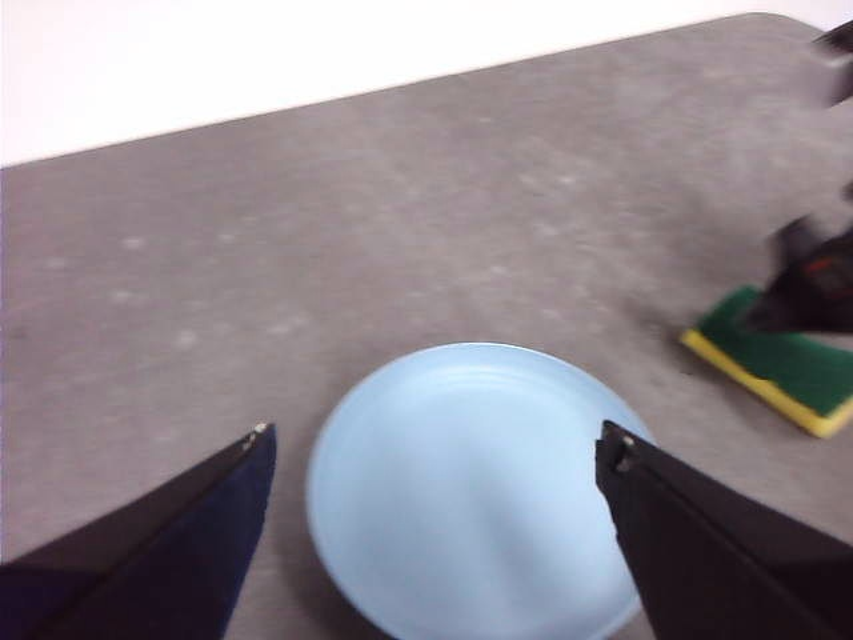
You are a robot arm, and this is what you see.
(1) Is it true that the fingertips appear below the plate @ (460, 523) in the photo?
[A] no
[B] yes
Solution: A
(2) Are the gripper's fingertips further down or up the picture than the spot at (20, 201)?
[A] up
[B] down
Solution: B
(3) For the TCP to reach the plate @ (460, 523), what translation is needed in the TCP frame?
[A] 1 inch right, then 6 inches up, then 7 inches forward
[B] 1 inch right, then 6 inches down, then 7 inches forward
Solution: B
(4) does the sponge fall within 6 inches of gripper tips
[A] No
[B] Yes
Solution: A
